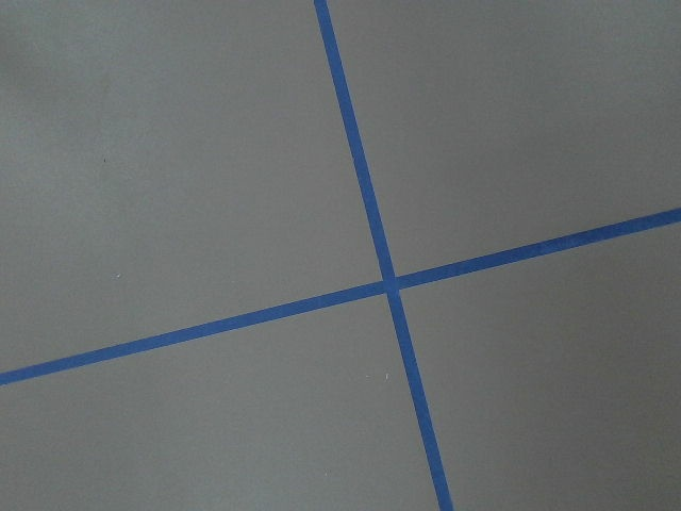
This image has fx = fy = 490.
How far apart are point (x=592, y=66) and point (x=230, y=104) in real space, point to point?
~28.1 cm
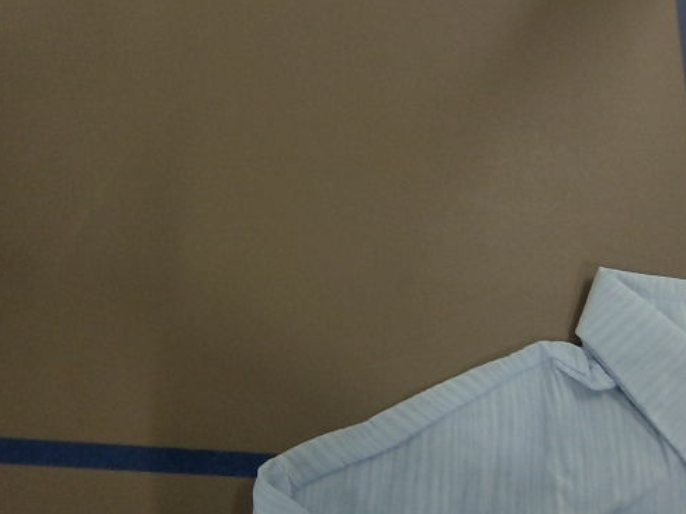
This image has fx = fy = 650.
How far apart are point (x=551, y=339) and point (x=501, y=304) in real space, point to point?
~3.1 cm
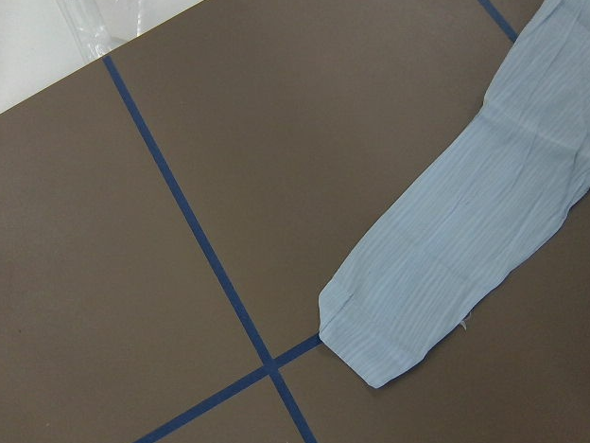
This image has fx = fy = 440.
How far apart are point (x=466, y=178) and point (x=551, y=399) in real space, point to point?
~22.0 cm
